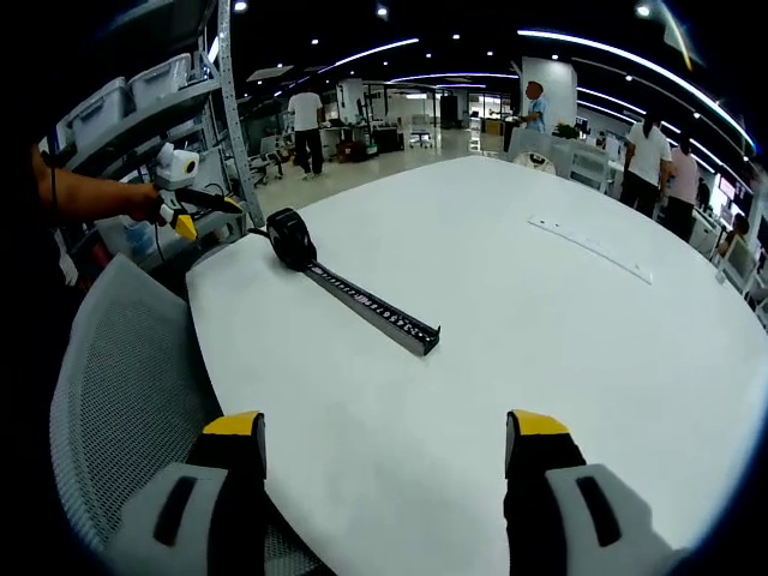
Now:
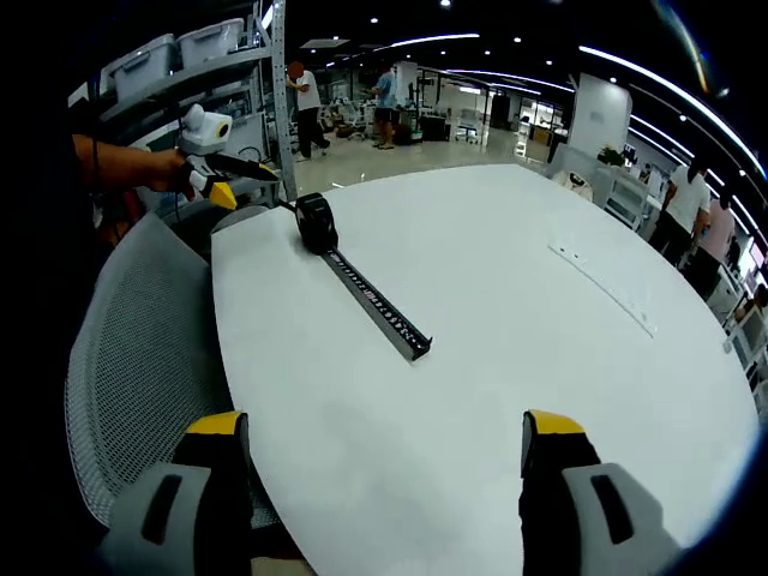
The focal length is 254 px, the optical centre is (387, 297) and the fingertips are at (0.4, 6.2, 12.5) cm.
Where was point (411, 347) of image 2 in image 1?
[420, 341]
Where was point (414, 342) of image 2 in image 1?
[422, 336]
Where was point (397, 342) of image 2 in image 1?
[403, 339]
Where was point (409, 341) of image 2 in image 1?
[416, 336]
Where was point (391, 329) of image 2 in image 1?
[394, 328]
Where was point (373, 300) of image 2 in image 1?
[367, 303]
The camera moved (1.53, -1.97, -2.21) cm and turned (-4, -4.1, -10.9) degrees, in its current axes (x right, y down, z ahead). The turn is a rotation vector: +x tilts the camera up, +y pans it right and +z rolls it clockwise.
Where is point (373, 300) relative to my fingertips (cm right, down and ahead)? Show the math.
In image 1: (367, 303)
Lens distortion: small
With the camera's turn undone = (367, 303) rotated by (4, 4.1, 10.9) degrees = (386, 283)
Shift in y = 283 - 300 = -17 px
Pixels from centre = 283 - 297 = -14 px
Depth = (focal length * move down - pixels from centre * move ahead) / shift = (254 * (-1.97) - (-14) * (-2.21)) / (-17) = (-500.38 - 30.94) / (-17) = -531.32 / (-17) = 31.3 cm
Right of the camera = (x - centre x) * depth / focal length = (373 - 387) * 31.3 / 254 = -1.7 cm
Down from the camera = (y - centre y) * depth / focal length = (300 - 297) * 31.3 / 254 = 0.4 cm
Offset = (right, down, depth) - fingertips = (-1.7, 0.4, 31.3) - (0.4, 6.2, 12.5) = (-2.1, -5.8, 18.8) cm
Would the fingertips close on that exact spot? no
